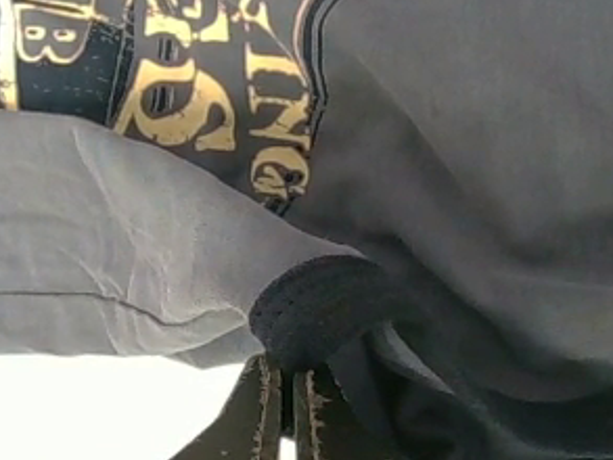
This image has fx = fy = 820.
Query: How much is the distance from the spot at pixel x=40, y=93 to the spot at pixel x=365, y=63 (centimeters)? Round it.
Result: 11cm
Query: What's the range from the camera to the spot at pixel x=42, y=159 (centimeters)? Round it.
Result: 25cm
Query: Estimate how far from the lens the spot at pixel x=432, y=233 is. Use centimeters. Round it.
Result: 19cm
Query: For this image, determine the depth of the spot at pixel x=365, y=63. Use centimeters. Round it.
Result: 20cm
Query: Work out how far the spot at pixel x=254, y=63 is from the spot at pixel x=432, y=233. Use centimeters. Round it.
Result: 7cm
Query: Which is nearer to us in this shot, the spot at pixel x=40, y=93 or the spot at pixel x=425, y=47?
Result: The spot at pixel x=425, y=47
